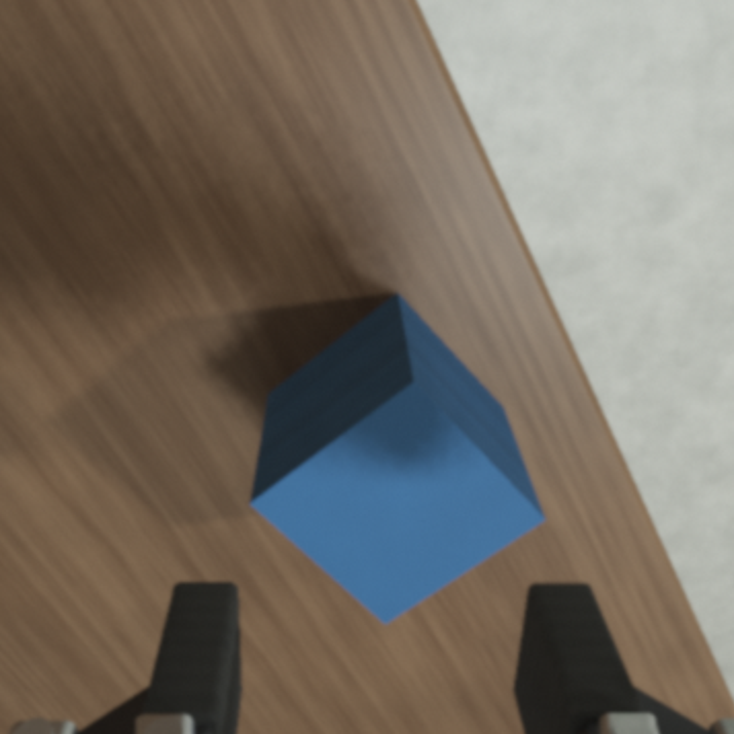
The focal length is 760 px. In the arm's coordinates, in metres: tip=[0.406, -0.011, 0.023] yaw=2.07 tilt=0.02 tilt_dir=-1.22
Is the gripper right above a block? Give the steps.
Block: pixel (391, 463)
Going straight down, the gripper lands at: (369, 457)
Error right in the image ≈ 0.004 m
Error up in the image ≈ -0.001 m
Image right, in the arm's axes = (cos(yaw), sin(yaw)) = (cos(2.07), sin(2.07)) = (-0.479, 0.878)
Image up, in the arm's axes = (-sin(yaw), cos(yaw)) = (-0.878, -0.479)
Move = error right × image right + error up × image up = 0.004 × (-0.479, 0.878) + (-0.001) × (-0.878, -0.479) = (-0.001, 0.004) m
Target = tip + move = (0.406, -0.011) + (-0.001, 0.004) = (0.405, -0.007) m
Distance to move = √((-0.001)² + 0.004²) = 0.004 m
Lined up (within 0.02 m)? 0.004 < 0.02, so yes
